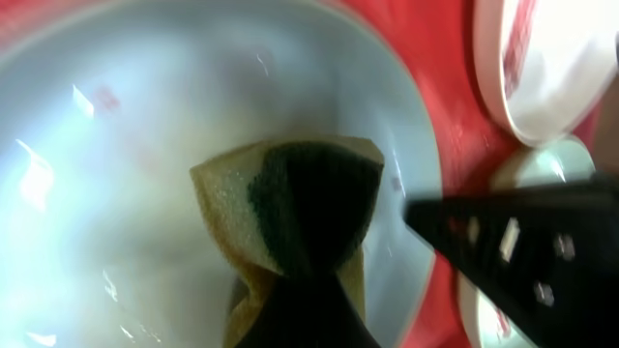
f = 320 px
- camera depth of point (503, 106): 0.174 meters
- estimated depth of point (181, 76): 0.097 meters
- Distance (the yellow-and-green sponge at pixel (290, 213), point (270, 304)): 0.023 meters
- the yellow-and-green sponge at pixel (290, 213) z distance from camera: 0.083 meters
- farther from viewpoint point (270, 304) vs point (187, 152): Point (187, 152)
